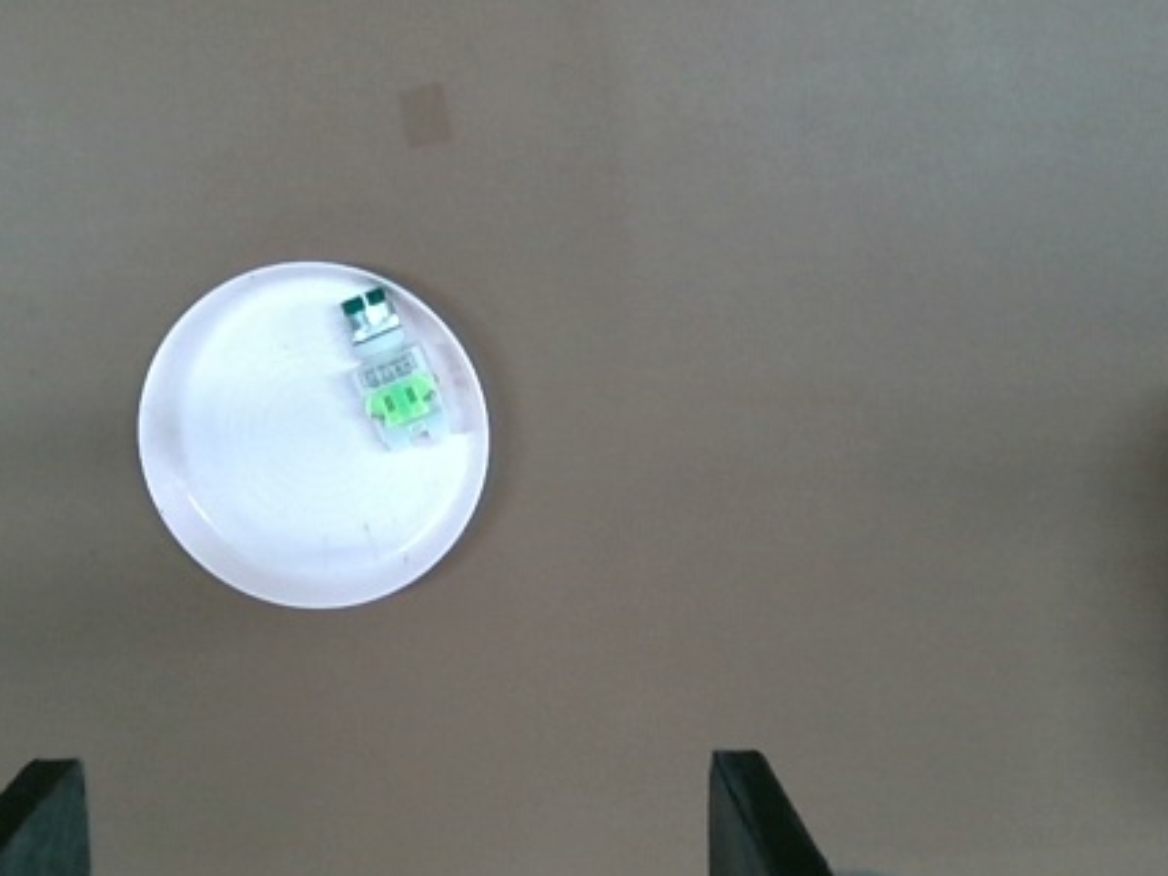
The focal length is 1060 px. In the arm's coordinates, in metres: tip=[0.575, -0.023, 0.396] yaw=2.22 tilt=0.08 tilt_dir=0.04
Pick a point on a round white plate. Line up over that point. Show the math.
Round white plate: pixel (274, 476)
Going straight down, the gripper lands at: (489, 378)
Gap right in the image ~ -0.116 m
Gap up in the image ~ -0.051 m
Image right, in the arm's axes = (cos(yaw), sin(yaw)) = (cos(2.22), sin(2.22)) = (-0.605, 0.797)
Image up, in the arm's axes = (-sin(yaw), cos(yaw)) = (-0.797, -0.605)
Move = gap right * image right + gap up * image up = -0.116 * (-0.605, 0.797) + (-0.051) * (-0.797, -0.605) = (0.111, -0.062) m
Goal = tip + move = (0.575, -0.023) + (0.111, -0.062) = (0.686, -0.085) m
Distance to move = sqrt(0.111**2 + (-0.062)**2) = 0.127 m
Already lined up (within 0.02 m)? 0.127 >= 0.02, so no
